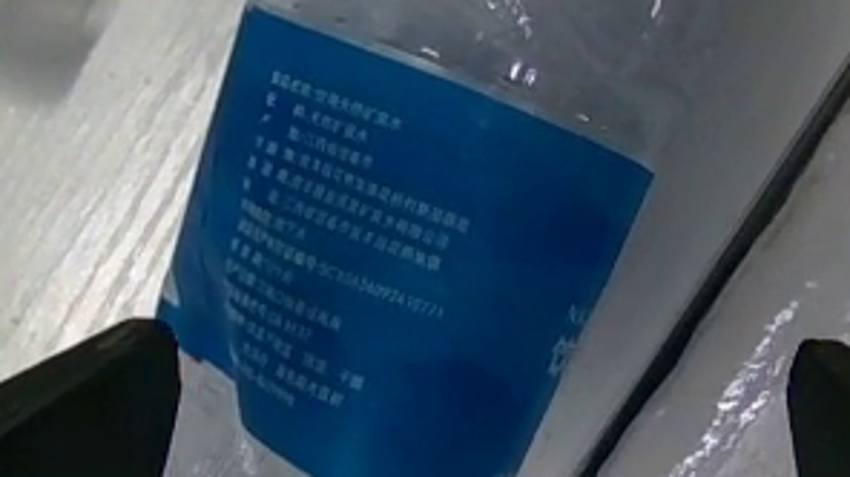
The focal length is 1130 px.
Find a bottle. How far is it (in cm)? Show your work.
Location: (475, 38)
Edge pixels: (240, 35), (649, 170)
Span in the image = sqrt((649 - 240)^2 + (170 - 35)^2) = 431 px
True span: about 6.9 cm
Distance = focal length * true span / span in the image = 1130 * 6.9 / 431 = 18.1 cm
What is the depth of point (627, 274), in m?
0.225
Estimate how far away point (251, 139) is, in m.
0.176
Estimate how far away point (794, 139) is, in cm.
22.3
